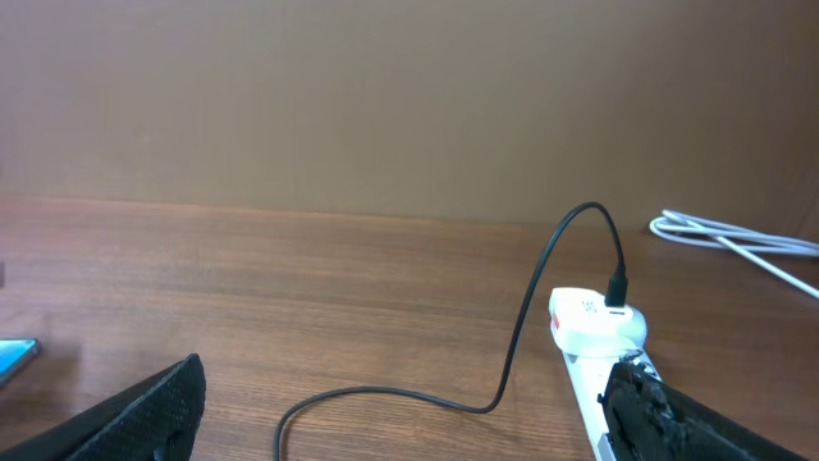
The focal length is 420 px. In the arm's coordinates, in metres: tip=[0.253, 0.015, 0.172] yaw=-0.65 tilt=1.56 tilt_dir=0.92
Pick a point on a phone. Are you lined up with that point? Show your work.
Phone: at (23, 351)
Going straight down, the gripper lands: below the image
Error right in the image ≈ -0.318 m
Error up in the image ≈ 0.199 m
Image right, in the arm's axes = (cos(yaw), sin(yaw)) = (cos(-0.65), sin(-0.65)) = (0.796, -0.605)
Image up, in the arm's axes = (-sin(yaw), cos(yaw)) = (0.605, 0.796)
Move = error right × image right + error up × image up = -0.318 × (0.796, -0.605) + 0.199 × (0.605, 0.796) = (-0.133, 0.351) m
Target = tip + move = (0.253, 0.015) + (-0.133, 0.351) = (0.120, 0.366) m
Distance to move = √((-0.133)² + 0.351²) = 0.375 m
Lined up (within 0.02 m)? 0.375 ≥ 0.02, so no
